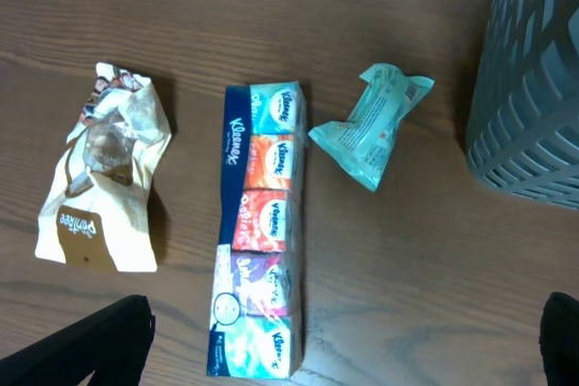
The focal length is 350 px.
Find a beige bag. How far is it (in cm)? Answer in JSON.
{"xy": [92, 216], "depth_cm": 33.5}
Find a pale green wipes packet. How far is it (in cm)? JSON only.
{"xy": [356, 139], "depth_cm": 33.6}
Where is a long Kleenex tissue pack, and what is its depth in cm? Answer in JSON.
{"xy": [254, 343], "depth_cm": 29.1}
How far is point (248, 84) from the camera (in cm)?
39.7
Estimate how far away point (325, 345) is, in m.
0.339
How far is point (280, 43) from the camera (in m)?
0.403
